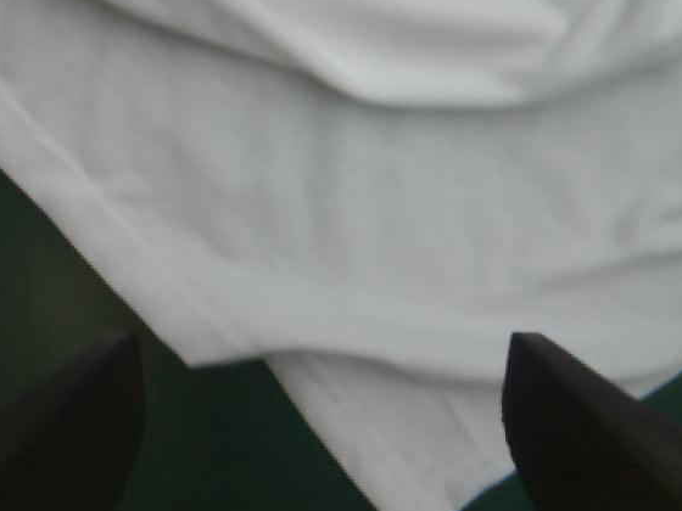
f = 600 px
- What distance separates the point at column 497, row 61 from the camera in millimeters?
- 233 mm
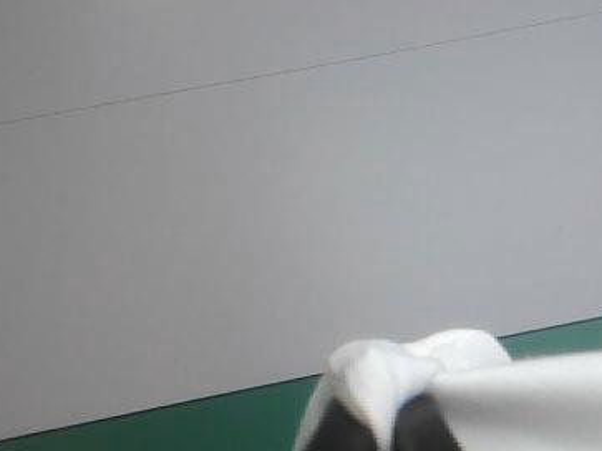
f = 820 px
- What distance separates the point at column 385, row 216 from the camera in millimeters?
- 697 mm
